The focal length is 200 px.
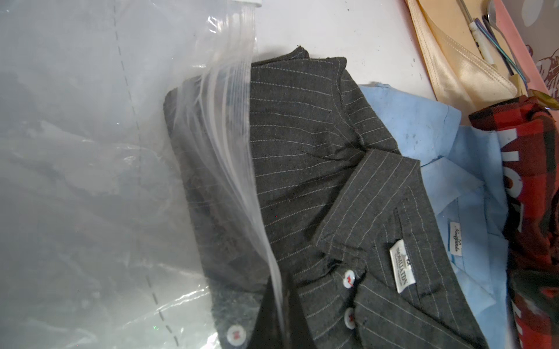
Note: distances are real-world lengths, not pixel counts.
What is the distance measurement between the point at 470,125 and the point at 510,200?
0.098 meters

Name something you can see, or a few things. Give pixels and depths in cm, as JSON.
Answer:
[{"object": "shirt", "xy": [302, 151], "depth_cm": 16.2}]

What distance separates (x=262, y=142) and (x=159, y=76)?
0.102 m

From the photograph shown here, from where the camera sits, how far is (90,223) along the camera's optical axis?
0.425ft

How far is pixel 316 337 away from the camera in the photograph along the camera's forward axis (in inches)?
5.02

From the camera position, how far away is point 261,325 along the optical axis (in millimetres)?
65

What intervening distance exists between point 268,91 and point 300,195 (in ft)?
0.267

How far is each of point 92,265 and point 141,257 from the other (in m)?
0.027

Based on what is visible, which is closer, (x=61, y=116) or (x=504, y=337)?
(x=61, y=116)

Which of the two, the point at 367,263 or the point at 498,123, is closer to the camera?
the point at 367,263

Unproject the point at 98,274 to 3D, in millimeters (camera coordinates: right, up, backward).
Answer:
(-116, -63, -126)

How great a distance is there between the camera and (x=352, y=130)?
0.186 meters

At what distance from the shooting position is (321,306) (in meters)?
0.132

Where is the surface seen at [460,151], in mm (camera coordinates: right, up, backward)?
(226, 22, -243)

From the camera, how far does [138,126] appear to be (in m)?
0.150

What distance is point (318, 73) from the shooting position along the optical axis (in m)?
0.172

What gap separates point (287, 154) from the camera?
0.512ft

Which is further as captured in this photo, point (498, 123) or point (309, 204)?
point (498, 123)
